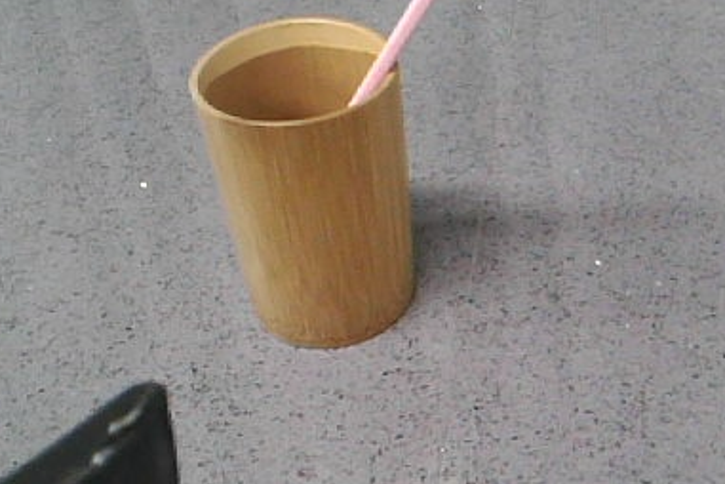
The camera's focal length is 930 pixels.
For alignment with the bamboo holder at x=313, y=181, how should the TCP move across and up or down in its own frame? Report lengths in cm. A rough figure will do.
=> 7 centimetres to the left and 5 centimetres down
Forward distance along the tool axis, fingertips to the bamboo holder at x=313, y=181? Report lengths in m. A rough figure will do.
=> About 0.24 metres
